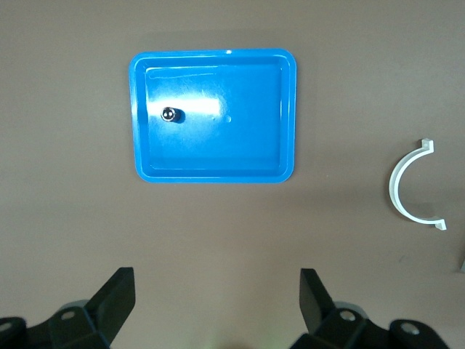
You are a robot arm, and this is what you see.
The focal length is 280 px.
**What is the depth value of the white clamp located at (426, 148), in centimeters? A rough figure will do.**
57 cm.

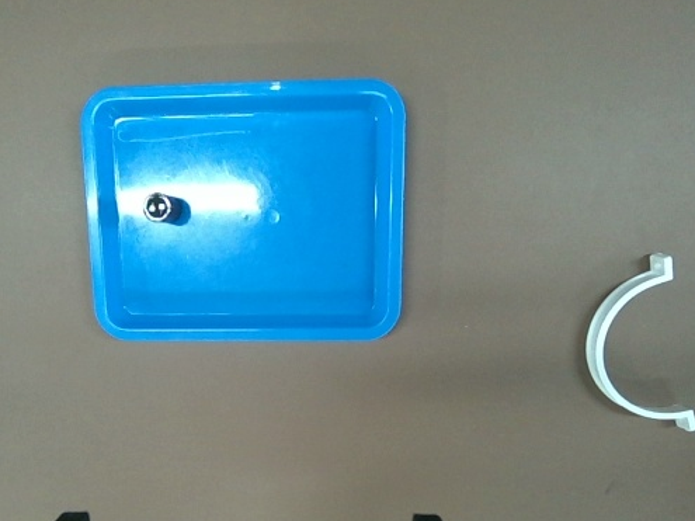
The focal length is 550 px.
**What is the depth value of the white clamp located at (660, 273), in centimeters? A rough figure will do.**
56 cm.

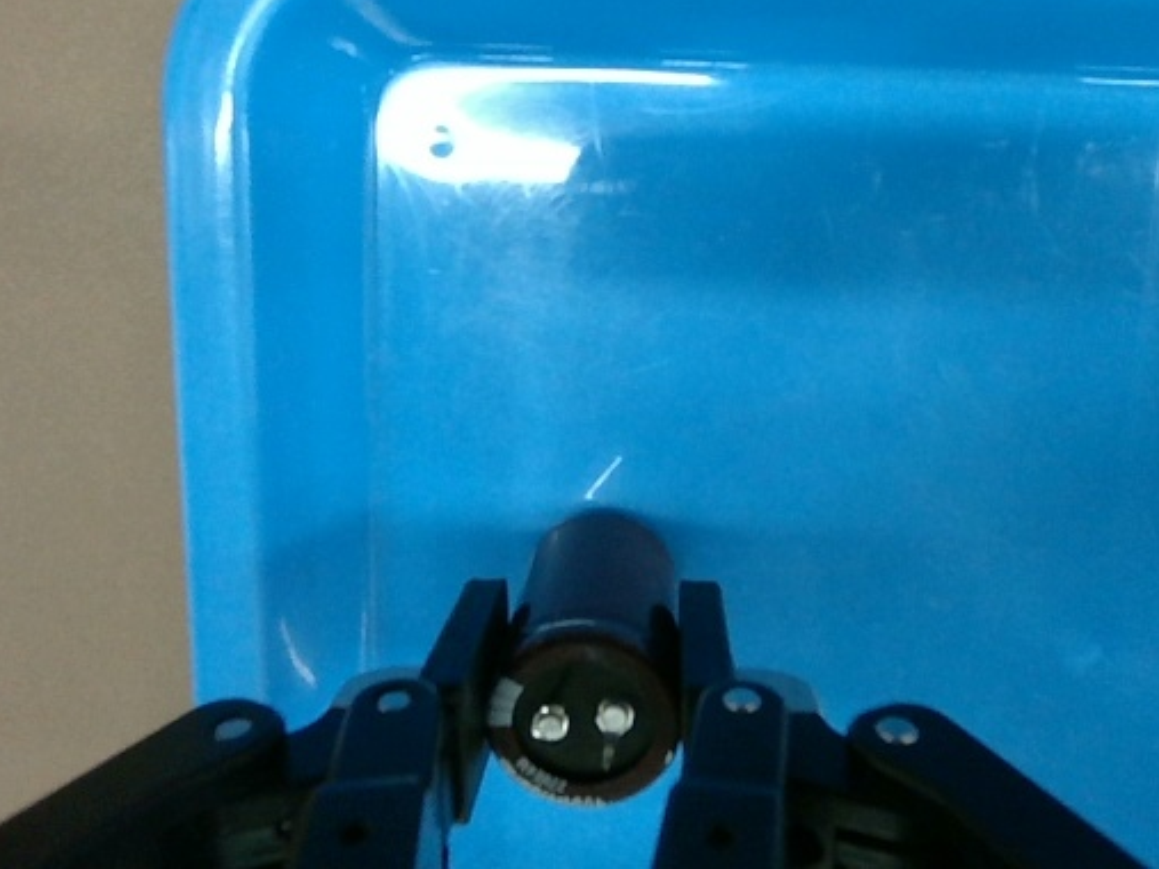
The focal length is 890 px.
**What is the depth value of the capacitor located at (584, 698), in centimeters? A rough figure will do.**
13 cm.

